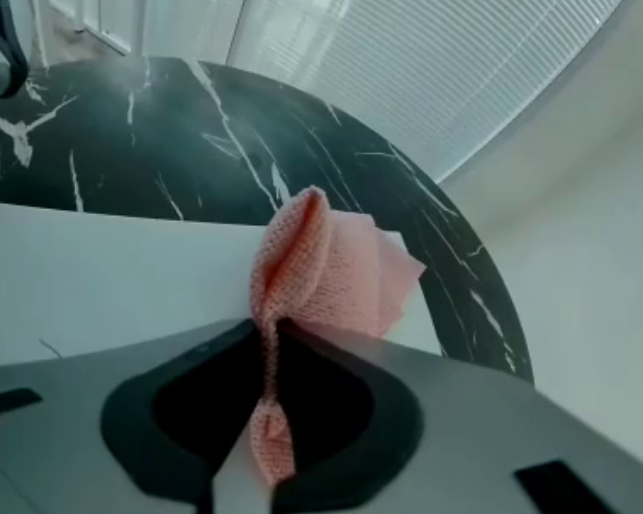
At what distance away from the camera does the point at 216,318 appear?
10.9 centimetres

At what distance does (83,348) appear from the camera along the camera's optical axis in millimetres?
76

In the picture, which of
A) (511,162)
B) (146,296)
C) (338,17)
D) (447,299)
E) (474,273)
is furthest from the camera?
(511,162)

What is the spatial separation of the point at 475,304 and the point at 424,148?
0.806 meters

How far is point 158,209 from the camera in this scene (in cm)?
16.5

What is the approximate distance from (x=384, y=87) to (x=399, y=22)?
23.1cm

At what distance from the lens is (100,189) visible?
144mm

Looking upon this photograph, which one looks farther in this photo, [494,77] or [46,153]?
[494,77]

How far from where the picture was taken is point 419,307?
173 millimetres

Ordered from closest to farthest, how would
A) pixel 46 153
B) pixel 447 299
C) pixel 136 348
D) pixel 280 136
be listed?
1. pixel 136 348
2. pixel 46 153
3. pixel 280 136
4. pixel 447 299

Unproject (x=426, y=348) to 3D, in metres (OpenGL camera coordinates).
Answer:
(0.066, -0.059, -0.162)

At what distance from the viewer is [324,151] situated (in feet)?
0.933

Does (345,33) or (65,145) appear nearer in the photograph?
(65,145)

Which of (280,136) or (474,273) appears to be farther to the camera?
(474,273)

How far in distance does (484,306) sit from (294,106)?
359 mm

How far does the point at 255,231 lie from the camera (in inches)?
5.30

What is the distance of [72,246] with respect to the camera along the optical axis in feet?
0.270

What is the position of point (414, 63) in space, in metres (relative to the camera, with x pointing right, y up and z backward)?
(0.343, 0.623, -0.694)

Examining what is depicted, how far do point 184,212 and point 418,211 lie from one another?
277 millimetres

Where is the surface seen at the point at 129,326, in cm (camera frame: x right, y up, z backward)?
(-7.6, -3.3, -8.9)

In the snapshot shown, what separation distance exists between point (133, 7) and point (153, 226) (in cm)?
150.8

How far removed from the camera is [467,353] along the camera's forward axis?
0.270 metres

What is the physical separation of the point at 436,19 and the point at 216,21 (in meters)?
0.868
